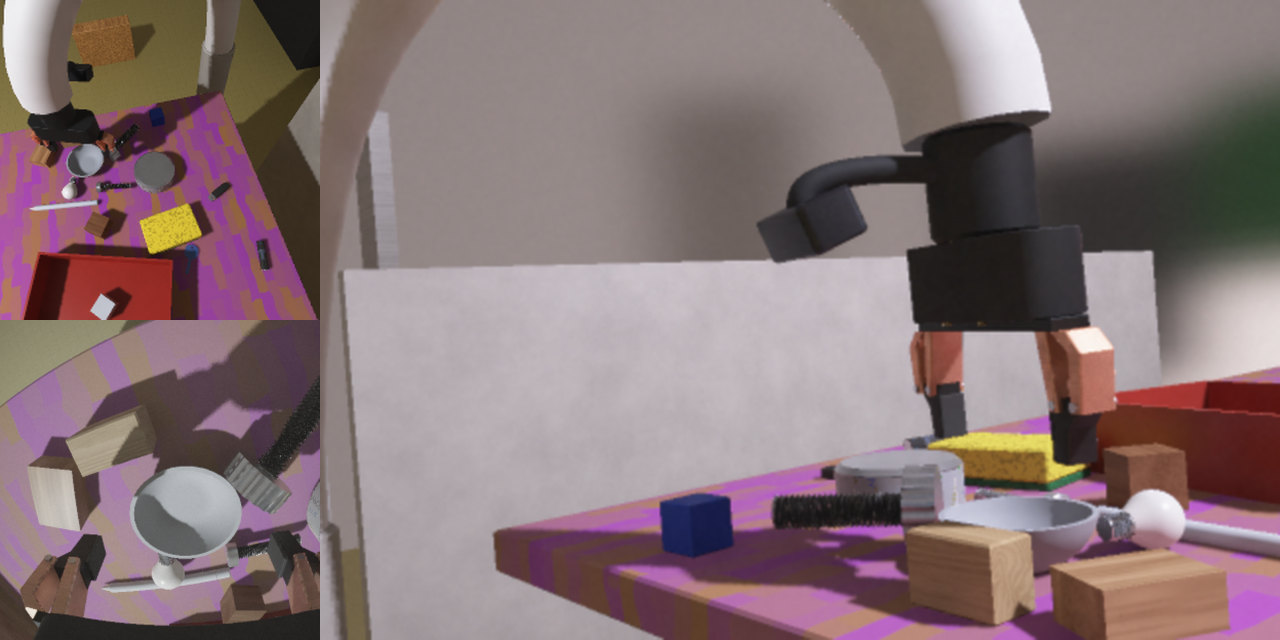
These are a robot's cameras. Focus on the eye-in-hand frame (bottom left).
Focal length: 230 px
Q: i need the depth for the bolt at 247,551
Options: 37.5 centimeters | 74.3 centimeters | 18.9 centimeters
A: 18.9 centimeters
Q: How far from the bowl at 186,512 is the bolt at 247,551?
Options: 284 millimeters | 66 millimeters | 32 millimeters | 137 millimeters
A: 66 millimeters
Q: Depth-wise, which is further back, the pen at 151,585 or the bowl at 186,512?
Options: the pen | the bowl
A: the pen
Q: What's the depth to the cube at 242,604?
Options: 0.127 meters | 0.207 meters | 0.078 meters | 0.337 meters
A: 0.207 meters
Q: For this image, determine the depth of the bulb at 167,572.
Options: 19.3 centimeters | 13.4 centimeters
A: 19.3 centimeters
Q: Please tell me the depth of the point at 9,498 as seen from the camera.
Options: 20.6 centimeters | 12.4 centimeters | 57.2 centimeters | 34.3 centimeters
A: 20.6 centimeters
